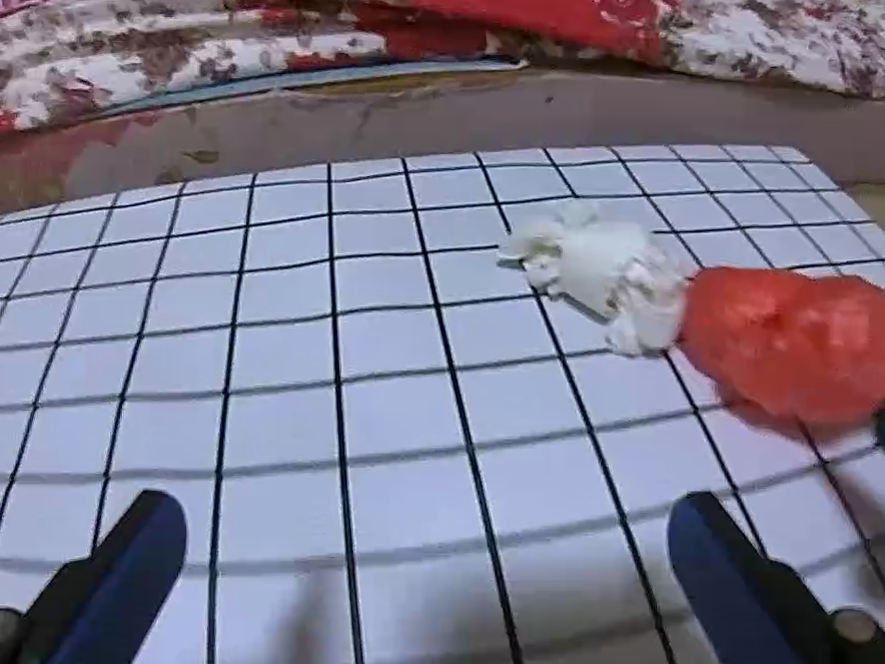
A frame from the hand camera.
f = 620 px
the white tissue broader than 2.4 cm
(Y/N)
Y.

